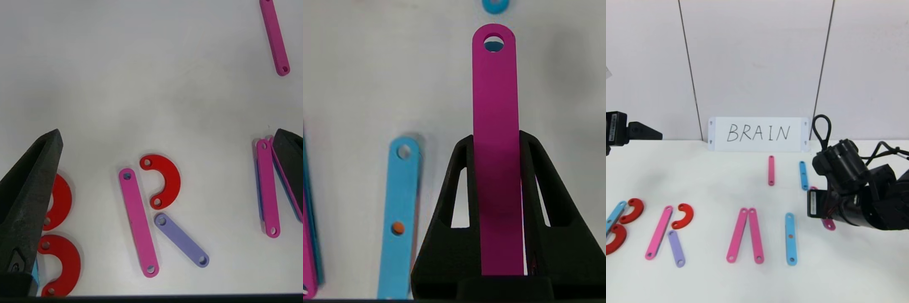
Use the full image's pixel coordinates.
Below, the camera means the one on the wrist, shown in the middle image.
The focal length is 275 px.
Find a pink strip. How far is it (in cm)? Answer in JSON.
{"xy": [494, 84], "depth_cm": 12.4}
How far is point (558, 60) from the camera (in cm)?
17.5
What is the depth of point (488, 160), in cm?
12.2
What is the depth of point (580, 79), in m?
0.17
